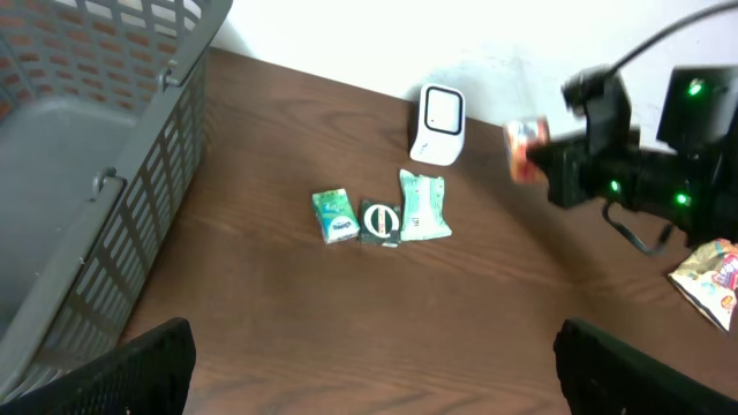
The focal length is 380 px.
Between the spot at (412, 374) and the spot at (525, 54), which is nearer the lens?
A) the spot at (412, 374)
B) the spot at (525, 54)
A
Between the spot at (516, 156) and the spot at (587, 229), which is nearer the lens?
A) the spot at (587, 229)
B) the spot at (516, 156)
B
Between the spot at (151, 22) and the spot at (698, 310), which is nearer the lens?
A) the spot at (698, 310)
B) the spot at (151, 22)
B
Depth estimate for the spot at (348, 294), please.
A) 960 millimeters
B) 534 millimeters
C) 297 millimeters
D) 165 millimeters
B
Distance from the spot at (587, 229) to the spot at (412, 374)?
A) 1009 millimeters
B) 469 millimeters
B
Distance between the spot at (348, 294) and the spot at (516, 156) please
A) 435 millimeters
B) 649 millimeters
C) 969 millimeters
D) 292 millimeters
D
